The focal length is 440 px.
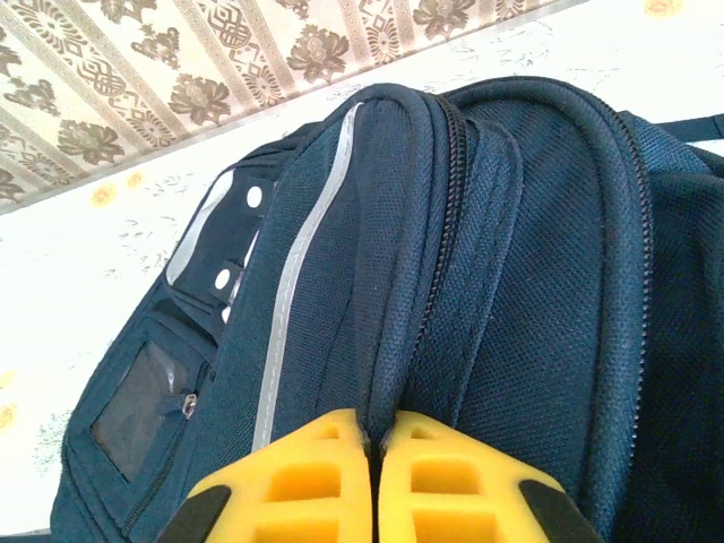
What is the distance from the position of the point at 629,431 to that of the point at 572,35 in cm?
47.4

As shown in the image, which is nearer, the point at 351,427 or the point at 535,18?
the point at 351,427

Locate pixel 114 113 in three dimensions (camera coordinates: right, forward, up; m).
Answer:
(-0.276, 0.479, 0.174)

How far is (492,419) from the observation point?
0.090m

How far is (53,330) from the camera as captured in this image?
43.9 centimetres

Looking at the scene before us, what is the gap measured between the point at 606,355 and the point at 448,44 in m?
0.474

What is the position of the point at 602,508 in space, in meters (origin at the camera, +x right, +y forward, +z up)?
(0.040, 0.075, -0.040)

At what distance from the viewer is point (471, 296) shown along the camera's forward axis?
3.71 inches

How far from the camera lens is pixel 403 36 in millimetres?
478

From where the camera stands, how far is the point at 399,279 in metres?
0.086

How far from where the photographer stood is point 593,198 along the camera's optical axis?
0.093 meters

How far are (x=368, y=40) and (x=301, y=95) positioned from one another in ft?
0.323

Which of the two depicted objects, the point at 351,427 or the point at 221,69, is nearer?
the point at 351,427

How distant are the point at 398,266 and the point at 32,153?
580mm

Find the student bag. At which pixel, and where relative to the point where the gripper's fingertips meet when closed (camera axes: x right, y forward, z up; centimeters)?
[509, 283], offset (3.0, 0.3, 3.2)

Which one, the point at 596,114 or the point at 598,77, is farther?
the point at 598,77

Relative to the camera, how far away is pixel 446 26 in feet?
1.570

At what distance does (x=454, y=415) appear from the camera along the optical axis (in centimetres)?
9.3
